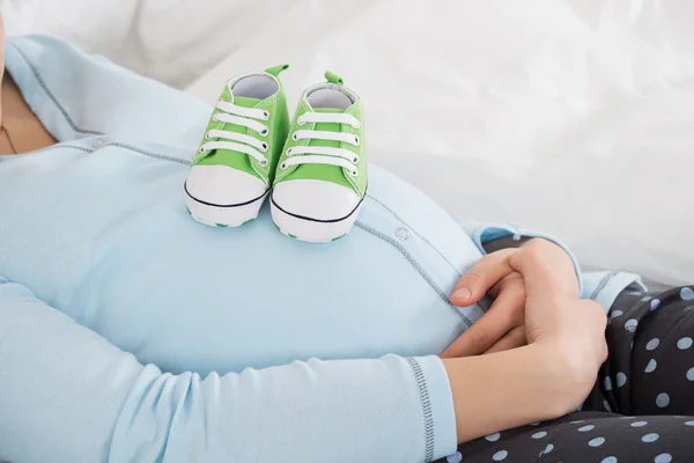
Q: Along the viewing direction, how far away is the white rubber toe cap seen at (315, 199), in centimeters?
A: 68.8 centimeters
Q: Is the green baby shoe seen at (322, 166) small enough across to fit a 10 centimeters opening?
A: Yes
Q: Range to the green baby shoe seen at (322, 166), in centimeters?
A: 70.3 centimeters
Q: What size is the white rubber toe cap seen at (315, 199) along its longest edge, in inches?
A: 2.1 inches
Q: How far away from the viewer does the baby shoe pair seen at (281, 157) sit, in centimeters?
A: 71.9 centimeters
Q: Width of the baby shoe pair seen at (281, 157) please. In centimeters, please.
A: 11.3 centimeters
